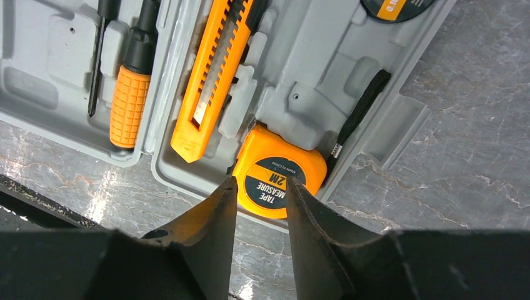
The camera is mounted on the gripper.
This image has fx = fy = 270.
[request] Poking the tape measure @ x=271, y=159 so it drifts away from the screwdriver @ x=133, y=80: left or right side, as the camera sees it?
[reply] Left
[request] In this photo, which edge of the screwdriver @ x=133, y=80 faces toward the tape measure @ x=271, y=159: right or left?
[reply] Right
